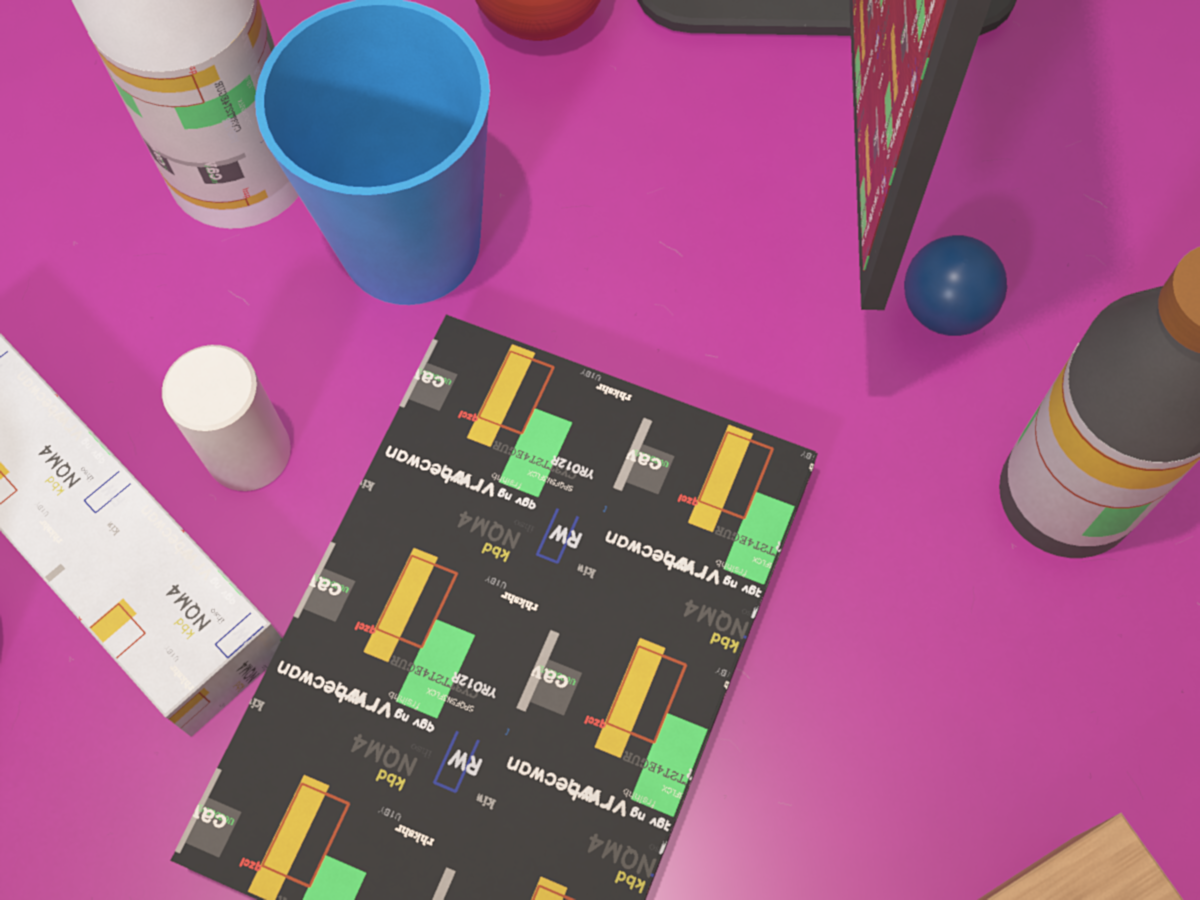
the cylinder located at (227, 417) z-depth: 0.540 meters
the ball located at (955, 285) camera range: 0.585 meters
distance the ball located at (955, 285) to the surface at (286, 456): 0.267 meters
